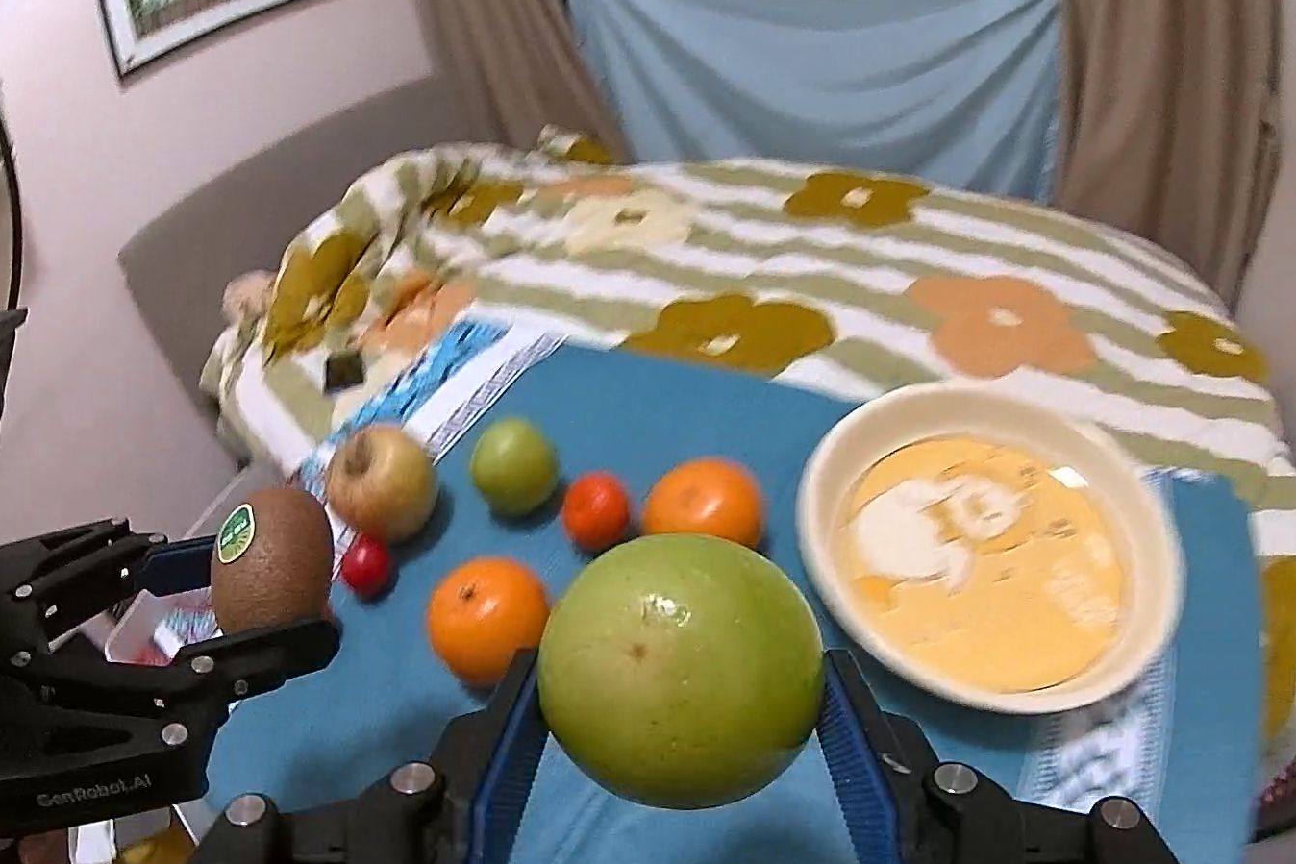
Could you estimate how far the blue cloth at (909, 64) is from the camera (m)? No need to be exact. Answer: approx. 1.04 m
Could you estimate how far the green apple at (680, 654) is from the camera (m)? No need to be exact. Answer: approx. 0.09 m
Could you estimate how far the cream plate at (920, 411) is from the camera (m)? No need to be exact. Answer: approx. 0.32 m
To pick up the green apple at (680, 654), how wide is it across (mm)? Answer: approx. 49 mm
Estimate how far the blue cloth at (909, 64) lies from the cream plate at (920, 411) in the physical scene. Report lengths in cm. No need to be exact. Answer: approx. 133 cm
